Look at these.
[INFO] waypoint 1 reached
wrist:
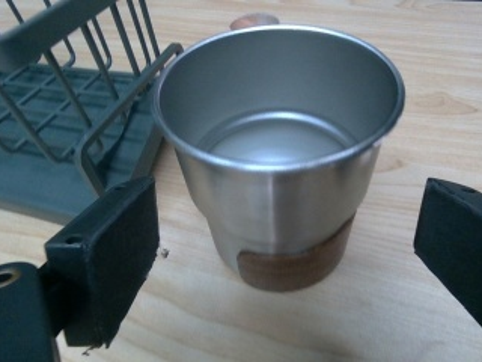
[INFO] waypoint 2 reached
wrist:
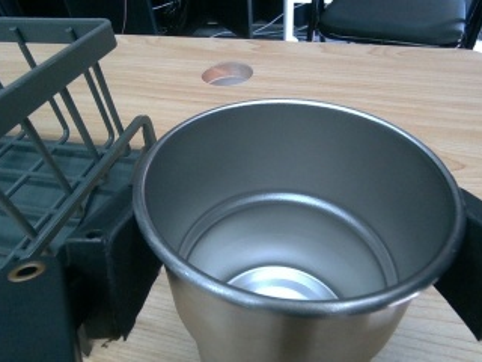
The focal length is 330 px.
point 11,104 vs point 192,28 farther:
Point 192,28.
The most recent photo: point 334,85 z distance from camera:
28.7 cm.
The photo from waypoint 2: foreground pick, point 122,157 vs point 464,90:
Point 122,157.
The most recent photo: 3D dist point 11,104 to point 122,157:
7.8 cm.
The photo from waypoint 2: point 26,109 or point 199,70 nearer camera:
Point 26,109.
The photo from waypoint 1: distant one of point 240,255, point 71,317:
Point 240,255.
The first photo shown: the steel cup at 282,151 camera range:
13.2 cm.
